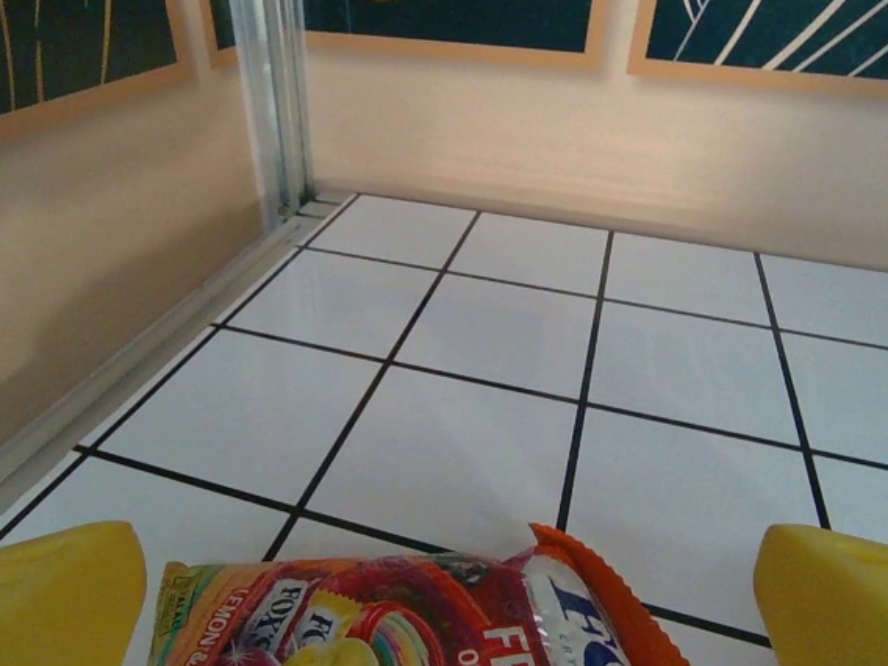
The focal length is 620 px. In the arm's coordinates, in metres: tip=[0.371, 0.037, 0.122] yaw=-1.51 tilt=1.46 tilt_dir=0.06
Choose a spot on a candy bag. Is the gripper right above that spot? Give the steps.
Candy bag: pixel (408, 632)
Spot straight below the gripper: below the picture
Error right in the picture ~ -0.007 m
Error up in the picture ~ 0.029 m
Picture right, in the arm's axes = (cos(yaw), sin(yaw)) = (cos(-1.51), sin(-1.51)) = (0.061, -0.998)
Picture up, in the arm's axes = (-sin(yaw), cos(yaw)) = (0.998, 0.061)
Move = error right * picture right + error up * picture up = -0.007 * (0.061, -0.998) + 0.029 * (0.998, 0.061) = (0.029, 0.009) m
Target = tip + move = (0.371, 0.037) + (0.029, 0.009) = (0.400, 0.046) m
Distance to move = sqrt(0.029**2 + 0.009**2) = 0.030 m
Lined up (within 0.02 m)? 0.030 >= 0.02, so no
